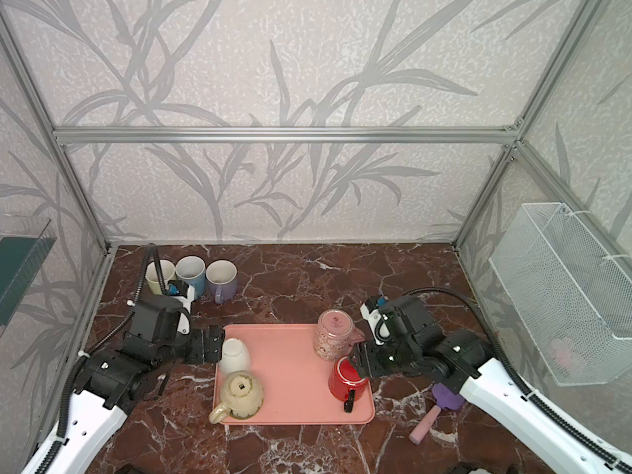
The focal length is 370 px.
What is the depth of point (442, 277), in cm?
115.7
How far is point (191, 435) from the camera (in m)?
0.85
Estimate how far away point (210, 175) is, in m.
1.08
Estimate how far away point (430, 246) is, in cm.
124.0
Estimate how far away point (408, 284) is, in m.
1.13
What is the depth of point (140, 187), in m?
1.11
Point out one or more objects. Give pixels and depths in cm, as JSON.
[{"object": "lavender ceramic mug", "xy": [222, 275], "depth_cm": 108.1}, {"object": "cream speckled squat mug", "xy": [242, 395], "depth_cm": 81.6}]
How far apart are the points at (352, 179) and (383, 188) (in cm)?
10.5
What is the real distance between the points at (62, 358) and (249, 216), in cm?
68.2
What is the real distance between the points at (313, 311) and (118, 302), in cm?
57.1
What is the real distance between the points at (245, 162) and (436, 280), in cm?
67.9
